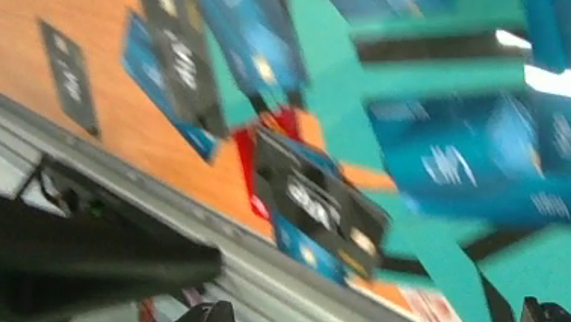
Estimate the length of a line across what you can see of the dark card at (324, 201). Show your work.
Actual span ≈ 8.2 cm
Edge pixels: (256, 150), (381, 245)
Span in the image = sqrt((381 - 256)^2 + (245 - 150)^2) = 157 px
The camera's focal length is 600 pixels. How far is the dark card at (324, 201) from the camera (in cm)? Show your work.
Distance = focal length * actual span / span in the image = 600 * 8.2 / 157 = 31.3 cm
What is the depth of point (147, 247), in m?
0.156
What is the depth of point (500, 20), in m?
0.180
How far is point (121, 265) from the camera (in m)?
0.154
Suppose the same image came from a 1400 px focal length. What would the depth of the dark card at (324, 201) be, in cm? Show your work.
Distance = focal length * actual span / span in the image = 1400 * 8.2 / 157 = 73.1 cm
